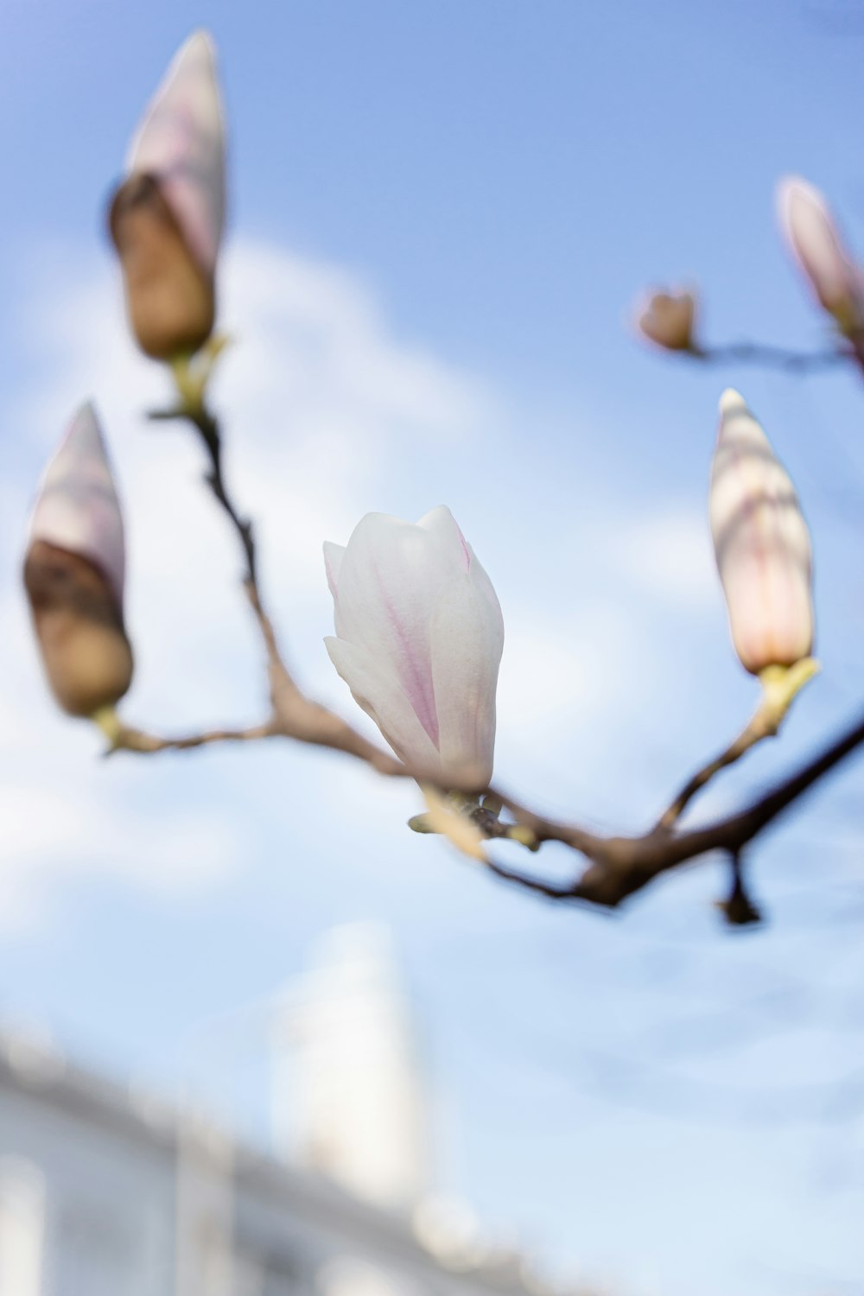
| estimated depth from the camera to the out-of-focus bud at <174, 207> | 48 cm. |
